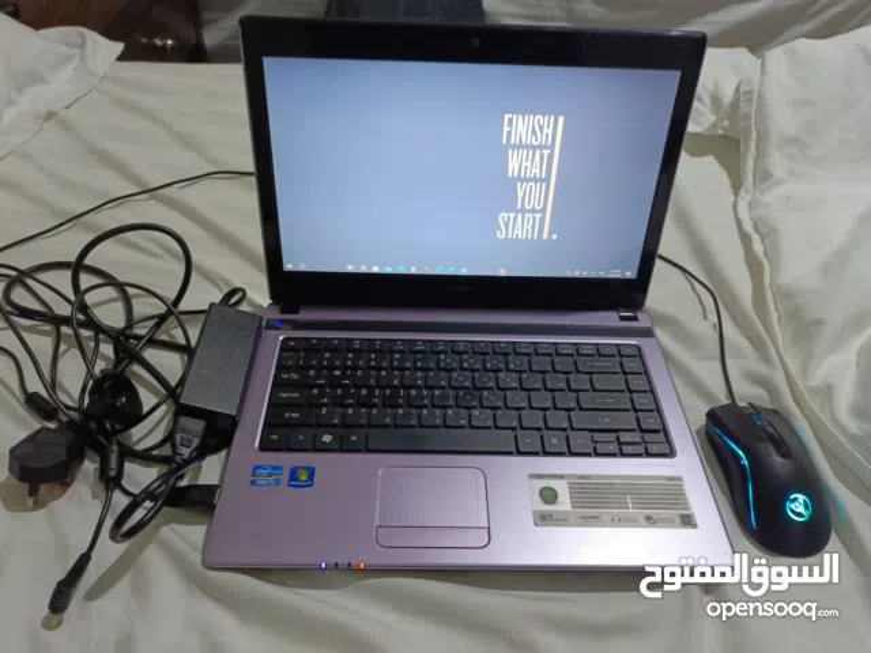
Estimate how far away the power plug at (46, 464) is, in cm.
44.0
